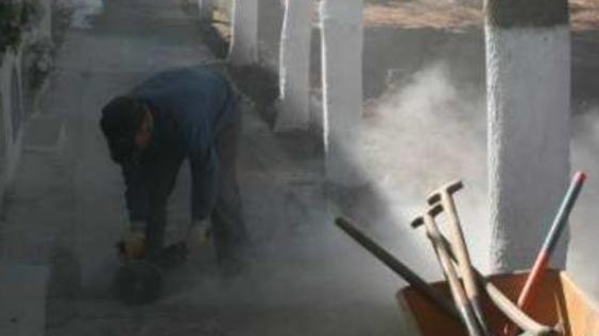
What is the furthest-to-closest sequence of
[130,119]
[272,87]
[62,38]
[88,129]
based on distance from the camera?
1. [62,38]
2. [272,87]
3. [88,129]
4. [130,119]

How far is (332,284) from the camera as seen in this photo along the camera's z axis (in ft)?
25.7

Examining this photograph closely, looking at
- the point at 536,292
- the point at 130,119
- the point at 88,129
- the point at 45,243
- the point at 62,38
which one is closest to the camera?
the point at 536,292

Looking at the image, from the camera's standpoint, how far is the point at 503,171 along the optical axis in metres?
6.07

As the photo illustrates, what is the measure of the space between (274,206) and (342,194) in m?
0.60

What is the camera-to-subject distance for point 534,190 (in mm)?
6027

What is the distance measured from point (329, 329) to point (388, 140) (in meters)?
5.53

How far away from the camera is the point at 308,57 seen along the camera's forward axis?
12995mm

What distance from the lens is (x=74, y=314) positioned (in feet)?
23.8

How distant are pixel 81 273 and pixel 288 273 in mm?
1457

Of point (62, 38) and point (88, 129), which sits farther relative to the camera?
point (62, 38)

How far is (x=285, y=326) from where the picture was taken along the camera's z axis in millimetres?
7119

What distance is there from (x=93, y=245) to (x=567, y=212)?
438 centimetres

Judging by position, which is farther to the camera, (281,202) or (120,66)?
(120,66)

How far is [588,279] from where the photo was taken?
7658 mm

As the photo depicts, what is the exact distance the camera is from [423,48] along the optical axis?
63.6ft

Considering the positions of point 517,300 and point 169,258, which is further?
point 169,258

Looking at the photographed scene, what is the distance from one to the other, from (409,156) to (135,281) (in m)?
4.89

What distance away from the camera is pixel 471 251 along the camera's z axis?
7.86 m

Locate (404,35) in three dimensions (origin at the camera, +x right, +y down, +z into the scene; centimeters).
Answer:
(190, -241, 2082)

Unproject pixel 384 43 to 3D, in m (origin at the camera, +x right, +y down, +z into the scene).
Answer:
(1.47, -2.13, 19.65)

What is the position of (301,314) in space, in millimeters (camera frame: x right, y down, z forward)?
(10, 934, 7301)

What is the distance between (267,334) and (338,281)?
1.04 meters
